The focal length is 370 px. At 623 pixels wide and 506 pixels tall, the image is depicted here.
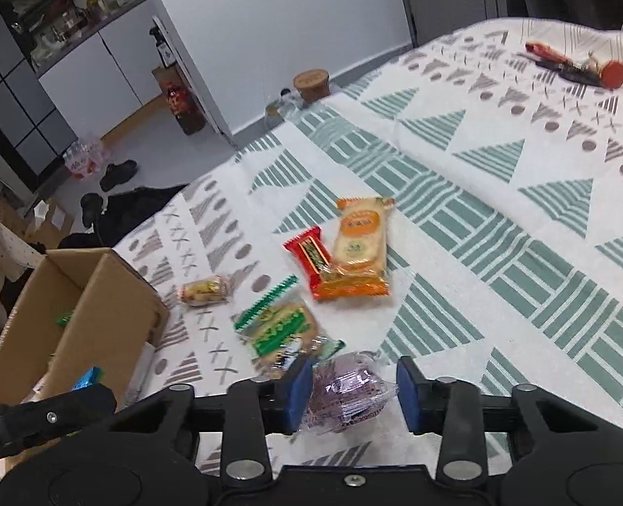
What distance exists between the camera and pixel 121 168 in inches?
63.65

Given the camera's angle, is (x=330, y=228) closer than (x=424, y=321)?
No

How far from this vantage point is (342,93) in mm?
472

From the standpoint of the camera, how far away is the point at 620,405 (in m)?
0.141

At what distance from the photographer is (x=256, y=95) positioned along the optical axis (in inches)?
52.19

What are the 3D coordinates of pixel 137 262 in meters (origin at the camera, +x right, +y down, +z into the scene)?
(-0.207, 0.009, 0.405)

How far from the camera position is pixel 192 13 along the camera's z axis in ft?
3.358

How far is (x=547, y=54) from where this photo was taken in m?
0.375

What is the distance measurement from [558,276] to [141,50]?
2491mm

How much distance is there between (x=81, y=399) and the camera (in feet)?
0.457

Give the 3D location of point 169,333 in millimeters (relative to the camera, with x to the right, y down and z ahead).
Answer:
(-135, 73, 326)

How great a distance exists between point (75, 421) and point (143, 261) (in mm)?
293

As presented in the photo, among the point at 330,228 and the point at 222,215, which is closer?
the point at 330,228

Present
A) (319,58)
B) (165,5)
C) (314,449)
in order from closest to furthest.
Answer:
1. (314,449)
2. (165,5)
3. (319,58)

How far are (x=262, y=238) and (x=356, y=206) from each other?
98mm

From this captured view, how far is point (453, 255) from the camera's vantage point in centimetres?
26.1

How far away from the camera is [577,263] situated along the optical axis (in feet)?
0.686

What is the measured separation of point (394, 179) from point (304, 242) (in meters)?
0.104

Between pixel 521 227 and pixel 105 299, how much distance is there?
0.332 m

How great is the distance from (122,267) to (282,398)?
0.249 metres

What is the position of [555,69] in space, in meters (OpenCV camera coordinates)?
(0.303, -0.245, 0.358)

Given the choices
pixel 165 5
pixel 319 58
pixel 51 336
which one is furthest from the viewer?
pixel 319 58

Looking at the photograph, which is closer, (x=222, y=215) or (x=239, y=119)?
(x=222, y=215)
